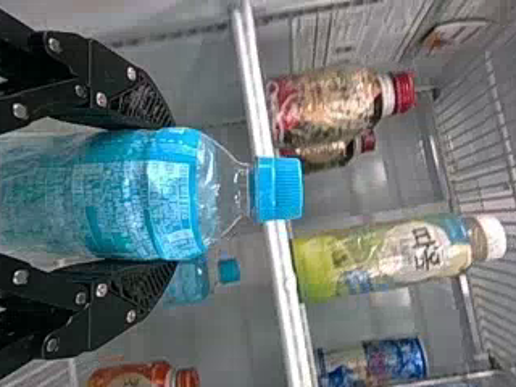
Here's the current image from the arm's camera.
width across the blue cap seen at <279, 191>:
2.3 centimeters.
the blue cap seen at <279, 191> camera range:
17.6 centimeters.
